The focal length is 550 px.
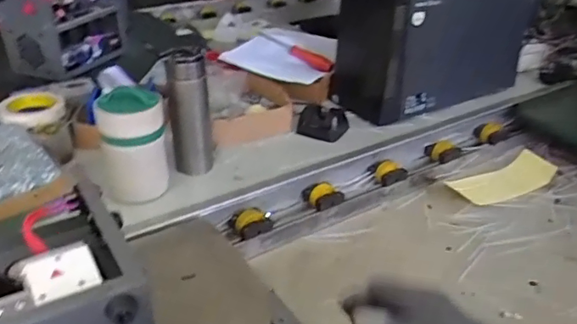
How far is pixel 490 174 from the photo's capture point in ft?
3.57

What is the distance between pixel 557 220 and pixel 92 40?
111.3 cm

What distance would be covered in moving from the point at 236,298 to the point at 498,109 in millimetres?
768

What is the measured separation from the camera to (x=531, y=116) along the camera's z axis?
1188 millimetres

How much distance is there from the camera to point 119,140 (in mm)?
806

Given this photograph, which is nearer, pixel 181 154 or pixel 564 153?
pixel 181 154

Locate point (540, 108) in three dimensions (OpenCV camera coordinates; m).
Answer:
(0.542, -0.114, 1.190)

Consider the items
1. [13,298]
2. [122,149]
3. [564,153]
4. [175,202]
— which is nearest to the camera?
[13,298]

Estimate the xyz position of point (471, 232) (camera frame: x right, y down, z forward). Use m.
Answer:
(0.308, 0.119, 0.933)

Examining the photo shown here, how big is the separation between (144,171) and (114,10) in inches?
28.59

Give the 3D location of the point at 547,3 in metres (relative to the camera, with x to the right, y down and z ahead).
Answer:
(0.644, -0.393, 1.377)

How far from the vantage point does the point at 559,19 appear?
1.29 m

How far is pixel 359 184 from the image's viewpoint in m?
0.99

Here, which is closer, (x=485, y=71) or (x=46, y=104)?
(x=46, y=104)

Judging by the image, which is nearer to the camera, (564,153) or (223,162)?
(223,162)

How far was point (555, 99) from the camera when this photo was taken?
121.4 cm

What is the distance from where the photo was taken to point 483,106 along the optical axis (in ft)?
3.92

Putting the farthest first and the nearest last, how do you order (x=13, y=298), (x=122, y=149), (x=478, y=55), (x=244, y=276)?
(x=478, y=55) → (x=122, y=149) → (x=244, y=276) → (x=13, y=298)

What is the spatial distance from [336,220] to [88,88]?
584 millimetres

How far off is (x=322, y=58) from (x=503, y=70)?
0.52m

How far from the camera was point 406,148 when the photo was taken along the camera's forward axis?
3.500 ft

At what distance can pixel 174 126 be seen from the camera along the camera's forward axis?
3.015ft

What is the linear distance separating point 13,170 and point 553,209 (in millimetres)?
898
